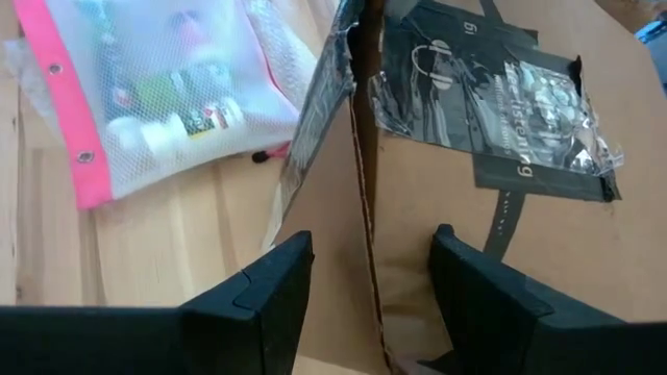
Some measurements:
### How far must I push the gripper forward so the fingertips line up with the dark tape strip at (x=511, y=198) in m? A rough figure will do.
roughly 0.02 metres

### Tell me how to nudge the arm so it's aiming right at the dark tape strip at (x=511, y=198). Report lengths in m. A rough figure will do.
right 0.05 metres, up 0.01 metres

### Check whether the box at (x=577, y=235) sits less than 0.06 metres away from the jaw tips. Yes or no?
no

